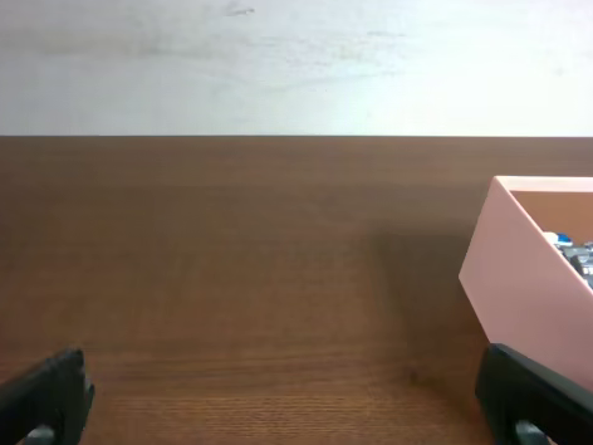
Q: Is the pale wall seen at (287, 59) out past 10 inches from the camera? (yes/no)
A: Yes
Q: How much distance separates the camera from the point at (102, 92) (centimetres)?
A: 56.0 centimetres
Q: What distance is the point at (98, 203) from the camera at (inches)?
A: 17.7 inches
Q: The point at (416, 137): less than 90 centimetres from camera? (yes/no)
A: Yes
